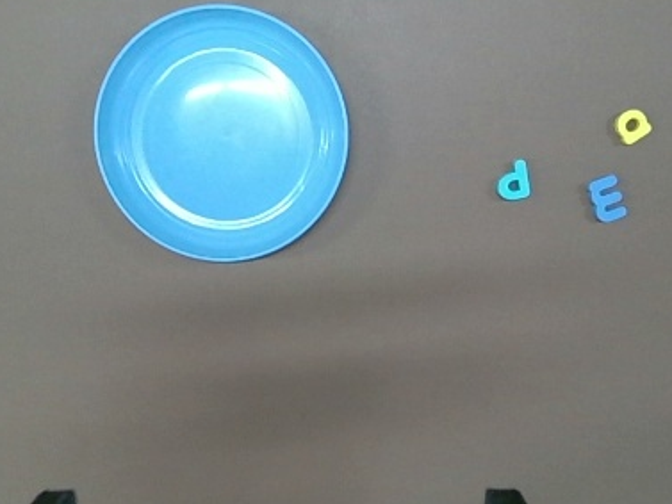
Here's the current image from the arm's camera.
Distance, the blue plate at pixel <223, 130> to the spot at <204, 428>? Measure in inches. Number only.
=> 10.0
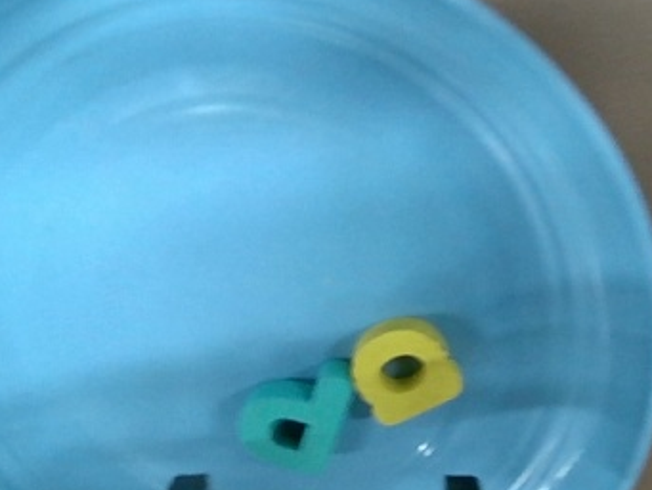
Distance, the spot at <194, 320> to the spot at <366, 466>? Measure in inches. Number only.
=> 2.4
